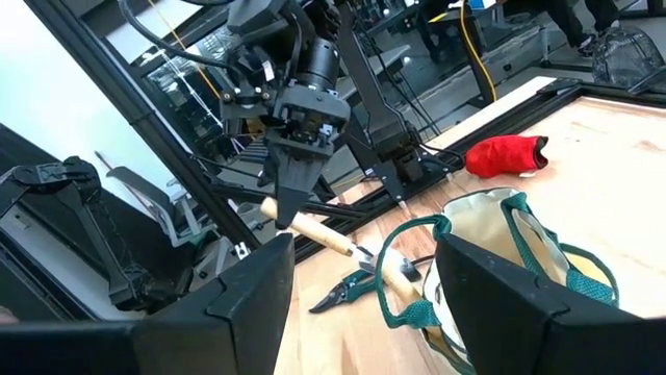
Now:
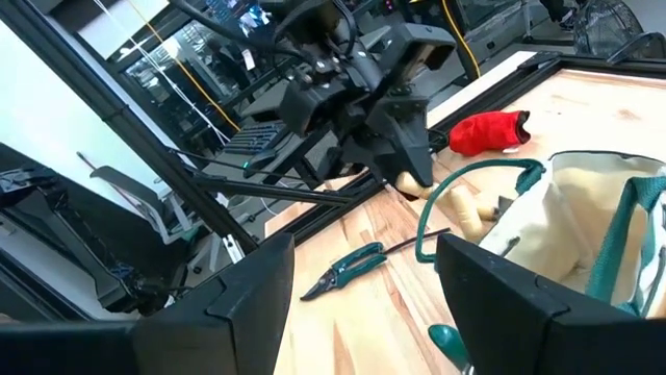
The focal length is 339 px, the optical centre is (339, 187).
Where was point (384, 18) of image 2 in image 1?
[401, 36]
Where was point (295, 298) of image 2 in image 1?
[303, 309]
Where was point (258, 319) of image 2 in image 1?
on the gripper
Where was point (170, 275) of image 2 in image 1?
[176, 278]
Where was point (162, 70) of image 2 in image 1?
[182, 76]
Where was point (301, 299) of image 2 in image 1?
[310, 311]
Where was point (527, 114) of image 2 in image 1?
[545, 139]
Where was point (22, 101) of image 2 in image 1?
[48, 100]
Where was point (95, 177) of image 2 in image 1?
[110, 177]
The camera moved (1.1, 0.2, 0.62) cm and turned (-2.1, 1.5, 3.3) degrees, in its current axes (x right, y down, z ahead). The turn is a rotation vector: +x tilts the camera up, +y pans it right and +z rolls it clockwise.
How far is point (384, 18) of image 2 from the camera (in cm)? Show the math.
Same point in image 1: (401, 36)
Lens distortion: small
With the camera's turn undone = (401, 36) rotated by (2.1, -1.5, -3.3) degrees = (384, 18)
Shift in x = 384 - 384 = 0 px, too small to triangulate
Estimated depth ~ 358.6 cm
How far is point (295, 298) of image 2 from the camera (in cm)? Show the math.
Same point in image 1: (303, 309)
Lens distortion: small
With the camera's turn undone = (303, 309) rotated by (2.1, -1.5, -3.3) degrees = (301, 298)
Shift in x = 301 - 295 = 6 px, too small to triangulate
Estimated depth ~ 58.0 cm
